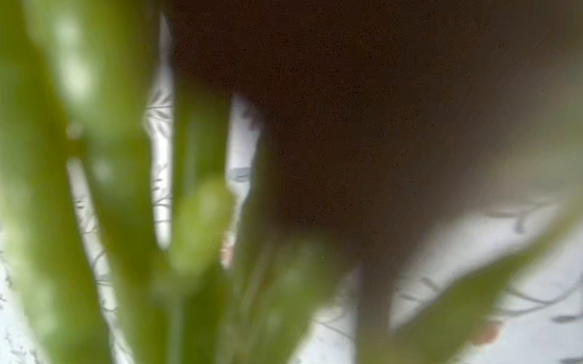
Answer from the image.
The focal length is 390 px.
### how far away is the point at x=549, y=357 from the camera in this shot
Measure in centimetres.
In this image, the depth of the point at x=549, y=357 is roughly 16.1 centimetres.

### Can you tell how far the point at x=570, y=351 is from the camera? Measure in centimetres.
In camera coordinates, the point at x=570, y=351 has a depth of 15.9 centimetres.

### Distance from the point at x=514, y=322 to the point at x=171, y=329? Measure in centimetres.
The distance from the point at x=171, y=329 to the point at x=514, y=322 is 12.6 centimetres.

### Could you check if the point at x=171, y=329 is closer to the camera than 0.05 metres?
no

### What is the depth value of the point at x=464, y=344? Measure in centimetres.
From where the picture was taken, the point at x=464, y=344 is about 16.7 centimetres away.

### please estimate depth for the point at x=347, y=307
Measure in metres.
The point at x=347, y=307 sits 0.179 metres from the camera.

